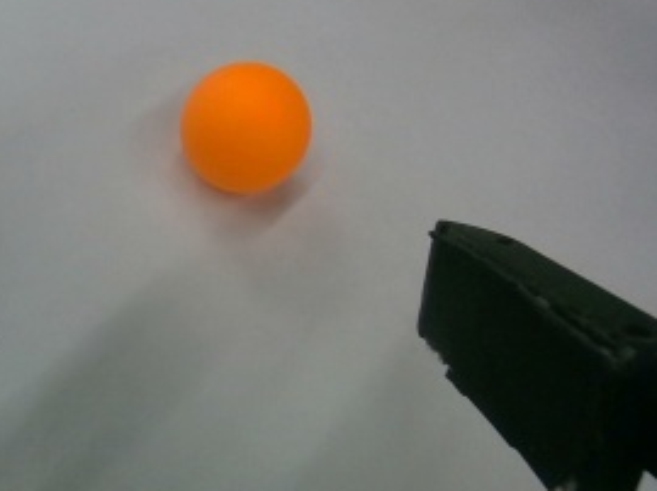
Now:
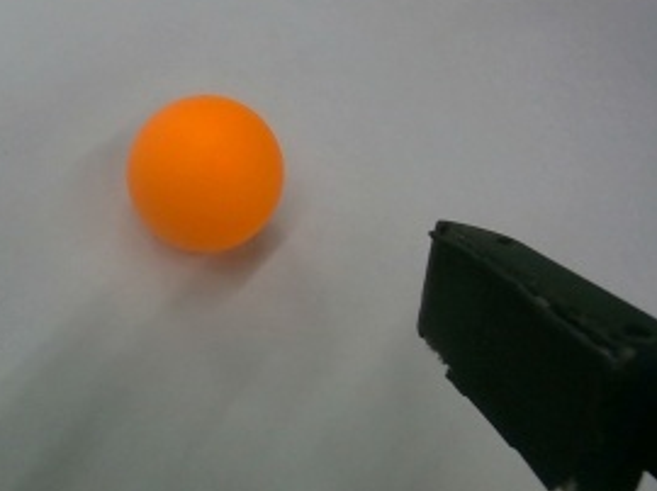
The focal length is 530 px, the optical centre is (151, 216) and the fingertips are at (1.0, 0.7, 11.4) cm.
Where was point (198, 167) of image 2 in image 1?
[244, 117]
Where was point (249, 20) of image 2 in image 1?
[277, 12]
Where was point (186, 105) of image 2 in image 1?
[232, 69]
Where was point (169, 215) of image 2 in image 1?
[214, 160]
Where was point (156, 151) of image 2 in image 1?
[208, 105]
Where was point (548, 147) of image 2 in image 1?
[541, 136]
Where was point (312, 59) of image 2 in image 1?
[333, 47]
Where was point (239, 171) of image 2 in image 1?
[277, 121]
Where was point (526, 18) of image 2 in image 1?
[524, 24]
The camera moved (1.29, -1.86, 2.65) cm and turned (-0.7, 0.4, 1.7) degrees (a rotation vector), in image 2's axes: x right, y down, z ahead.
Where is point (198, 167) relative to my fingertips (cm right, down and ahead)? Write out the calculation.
Match in image 1: (244, 117)
Lens distortion: small
Corrected for the turn = (244, 117) rotated by (0.7, -0.4, -1.7) degrees = (237, 108)
Shift in y = 108 - 167 = -59 px
Pixels from centre = 108 - 216 = -108 px
Depth = (focal length · move down - pixels from centre · move ahead) / shift = (530 · (-1.86) - (-108) · 2.65) / (-59) = (-985.8 - (-286.2)) / (-59) = -699.6 / (-59) = 11.9 cm
Right of the camera = (x - centre x) · depth / focal length = (198 - 151) · 11.9 / 530 = 1.1 cm
Down from the camera = (y - centre y) · depth / focal length = (167 - 216) · 11.9 / 530 = -1.1 cm
From the fingertips = (right, down, depth) - fingertips = (1.1, -1.1, 11.9) - (1.0, 0.7, 11.4) = (0.1, -1.8, 0.5) cm
Between the fingers? maybe
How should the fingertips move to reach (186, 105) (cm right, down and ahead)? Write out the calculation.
Match in image 1: (232, 69)
Lens distortion: small
Corrected for the turn = (232, 69) rotated by (0.7, -0.4, -1.7) degrees = (224, 60)
Shift in y = 60 - 105 = -45 px
Pixels from centre = 60 - 216 = -156 px
Depth = (focal length · move down - pixels from centre · move ahead) / shift = (530 · (-1.86) - (-156) · 2.65) / (-45) = (-985.8 - (-413.4)) / (-45) = -572.4 / (-45) = 12.7 cm
Right of the camera = (x - centre x) · depth / focal length = (186 - 151) · 12.7 / 530 = 0.8 cm
Down from the camera = (y - centre y) · depth / focal length = (105 - 216) · 12.7 / 530 = -2.7 cm
From the fingertips = (right, down, depth) - fingertips = (0.8, -2.7, 12.7) - (1.0, 0.7, 11.4) = (-0.2, -3.4, 1.3) cm
Between the fingers? no
